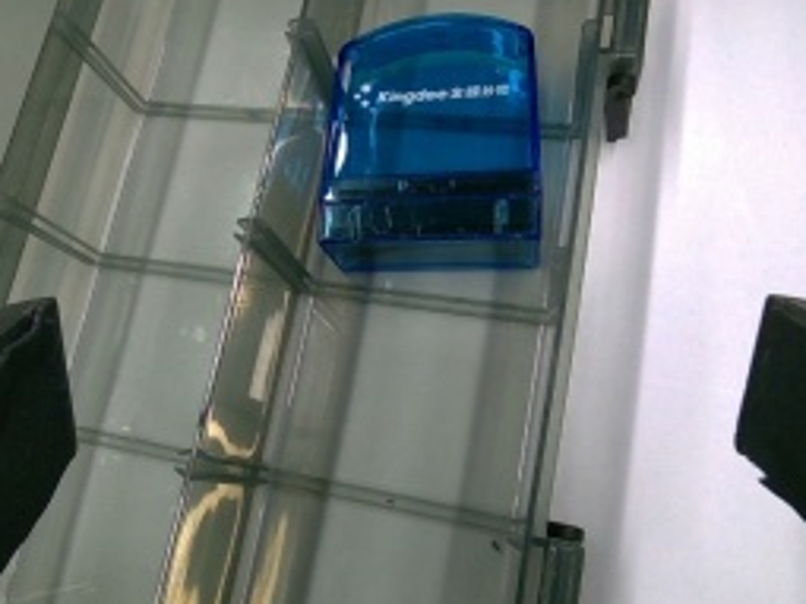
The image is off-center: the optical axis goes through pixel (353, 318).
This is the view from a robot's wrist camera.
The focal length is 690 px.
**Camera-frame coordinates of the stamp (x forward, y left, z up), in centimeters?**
(15.7, -1.8, 4.0)

